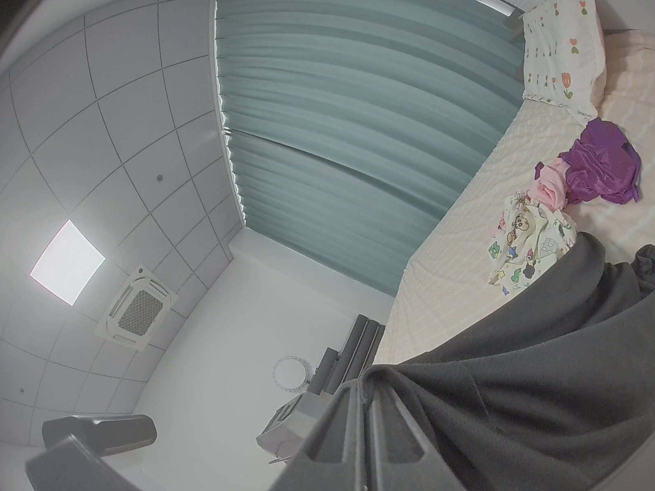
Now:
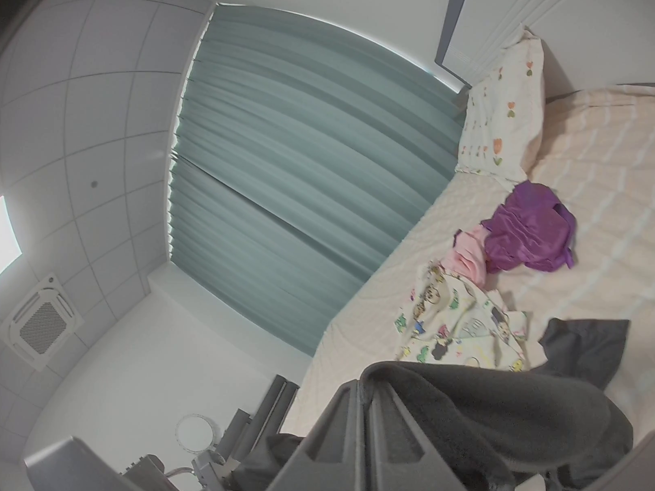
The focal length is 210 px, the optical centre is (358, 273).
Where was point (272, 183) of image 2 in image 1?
[333, 134]
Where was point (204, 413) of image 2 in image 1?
[297, 355]
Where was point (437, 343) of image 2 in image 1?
[527, 265]
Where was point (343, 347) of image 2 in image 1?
[429, 281]
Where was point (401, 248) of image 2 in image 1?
[477, 181]
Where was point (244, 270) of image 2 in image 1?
[318, 222]
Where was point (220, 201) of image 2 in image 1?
[284, 162]
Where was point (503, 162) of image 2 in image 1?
[573, 96]
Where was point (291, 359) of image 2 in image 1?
[373, 299]
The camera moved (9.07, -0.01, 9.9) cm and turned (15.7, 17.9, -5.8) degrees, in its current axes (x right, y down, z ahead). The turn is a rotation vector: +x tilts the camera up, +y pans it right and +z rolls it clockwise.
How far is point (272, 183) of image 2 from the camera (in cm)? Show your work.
Same point in image 1: (333, 134)
Lens distortion: too large to triangulate
Depth ≈ 166.5 cm
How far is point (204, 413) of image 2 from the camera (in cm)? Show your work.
Same point in image 1: (297, 355)
Lens distortion: too large to triangulate
Depth ≈ 197.9 cm
